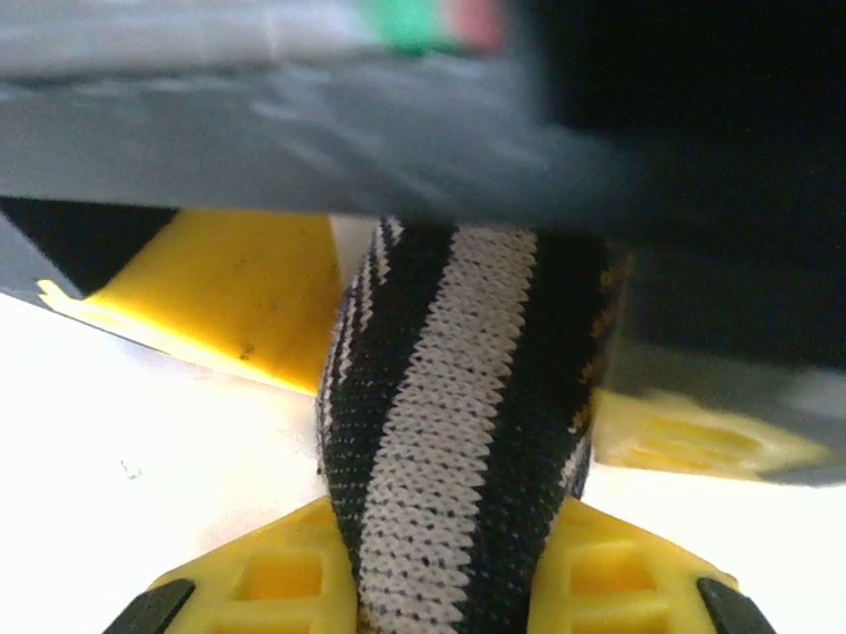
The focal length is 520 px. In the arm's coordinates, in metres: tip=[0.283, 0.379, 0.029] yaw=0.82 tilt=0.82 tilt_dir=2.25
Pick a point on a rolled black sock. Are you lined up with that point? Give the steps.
Rolled black sock: pixel (450, 436)
Going straight down, the gripper lands at: (426, 519)
Gap right in the image ≈ -0.003 m
Gap up in the image ≈ 0.009 m
Image right, in the arm's axes = (cos(yaw), sin(yaw)) = (cos(0.82), sin(0.82)) = (0.682, 0.731)
Image up, in the arm's axes = (-sin(yaw), cos(yaw)) = (-0.731, 0.682)
Move = gap right * image right + gap up * image up = -0.003 * (0.682, 0.731) + 0.009 * (-0.731, 0.682) = (-0.009, 0.004) m
Target = tip + move = (0.283, 0.379) + (-0.009, 0.004) = (0.274, 0.383) m
Distance to move = sqrt((-0.009)^2 + 0.004^2) = 0.010 m
Lined up (within 0.02 m)? 0.010 < 0.02, so yes
